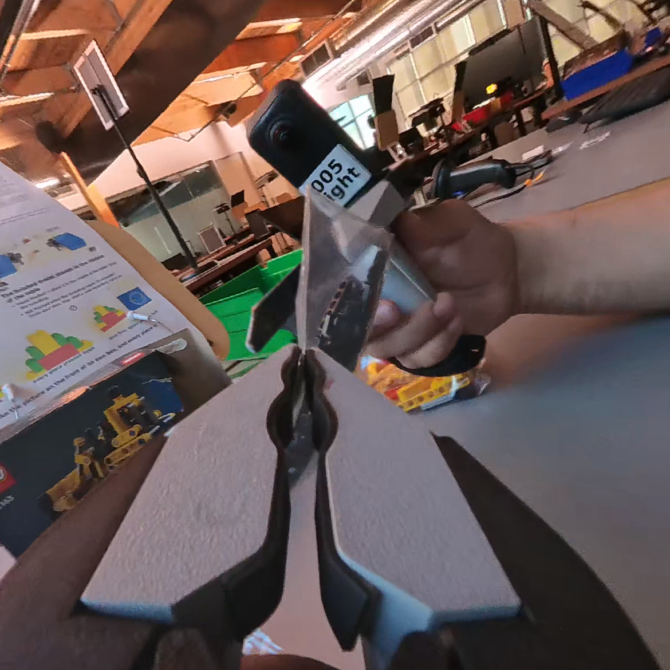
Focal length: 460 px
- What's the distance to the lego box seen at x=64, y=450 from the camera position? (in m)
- 0.276 m
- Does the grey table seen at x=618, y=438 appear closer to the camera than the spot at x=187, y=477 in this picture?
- no
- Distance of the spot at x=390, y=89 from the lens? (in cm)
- 366.3 cm
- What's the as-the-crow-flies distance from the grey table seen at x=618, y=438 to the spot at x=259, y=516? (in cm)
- 22.0 cm
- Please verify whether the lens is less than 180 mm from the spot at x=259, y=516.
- yes
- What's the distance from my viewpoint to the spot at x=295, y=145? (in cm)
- 30.3 cm
